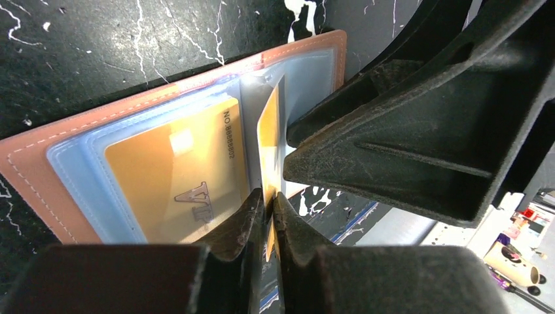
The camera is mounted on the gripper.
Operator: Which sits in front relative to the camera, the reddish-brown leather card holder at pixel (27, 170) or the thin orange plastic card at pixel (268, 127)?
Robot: It looks like the reddish-brown leather card holder is nearer.
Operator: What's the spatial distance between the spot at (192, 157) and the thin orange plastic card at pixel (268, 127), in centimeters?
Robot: About 3.5 cm.
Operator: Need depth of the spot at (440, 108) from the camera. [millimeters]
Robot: Its depth is about 103 mm.
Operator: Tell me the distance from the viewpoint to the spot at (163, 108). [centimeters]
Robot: The depth is 10.7 cm.
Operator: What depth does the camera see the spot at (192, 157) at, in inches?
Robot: That's 4.8 in.
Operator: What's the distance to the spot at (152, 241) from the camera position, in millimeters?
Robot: It's about 126 mm away.
